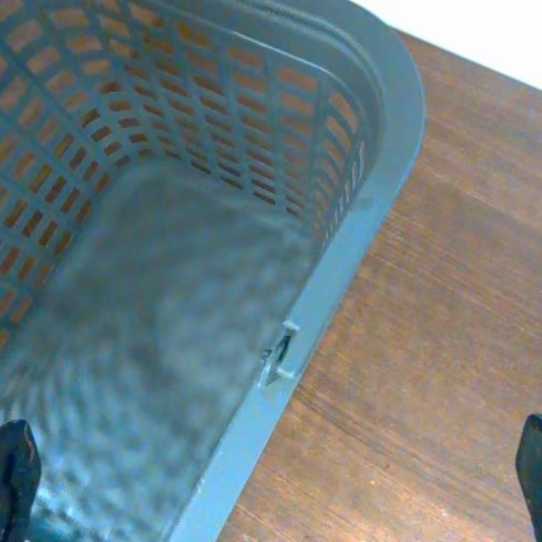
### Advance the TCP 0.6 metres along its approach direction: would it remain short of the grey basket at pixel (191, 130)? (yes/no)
no

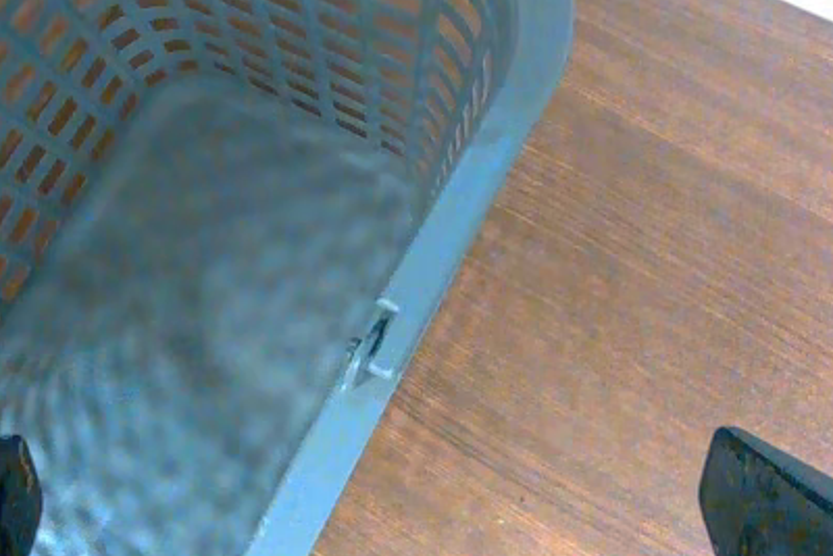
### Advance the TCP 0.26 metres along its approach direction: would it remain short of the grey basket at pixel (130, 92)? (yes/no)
yes

